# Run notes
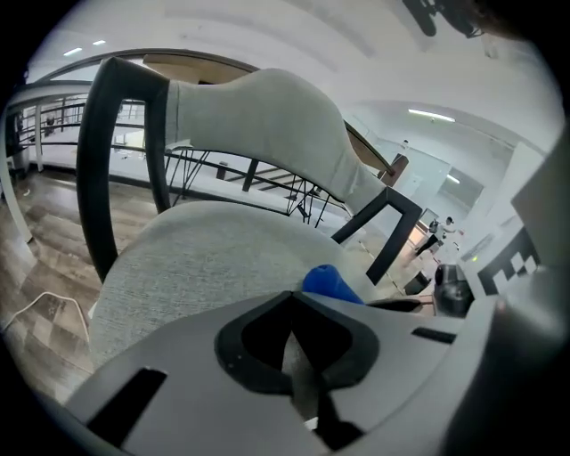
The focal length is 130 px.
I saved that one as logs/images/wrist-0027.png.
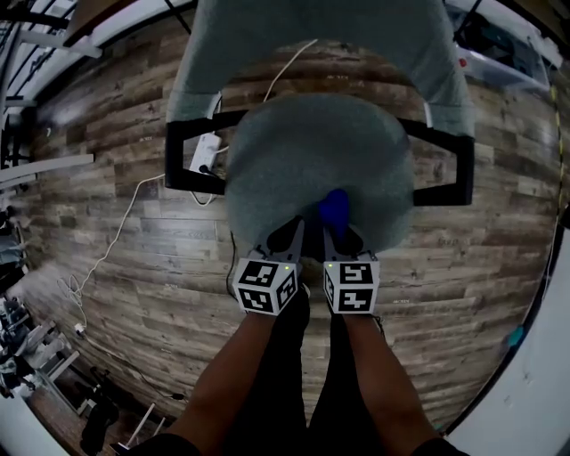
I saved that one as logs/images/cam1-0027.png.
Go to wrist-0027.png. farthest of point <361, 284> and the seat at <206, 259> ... point <361, 284>
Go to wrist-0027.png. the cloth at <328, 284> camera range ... 13.2 cm
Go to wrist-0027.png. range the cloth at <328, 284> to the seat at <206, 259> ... 14.0 cm
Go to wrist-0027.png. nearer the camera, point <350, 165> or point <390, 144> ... point <350, 165>
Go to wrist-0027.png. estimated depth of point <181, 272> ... 11.4 cm
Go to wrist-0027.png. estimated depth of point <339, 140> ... 33.4 cm
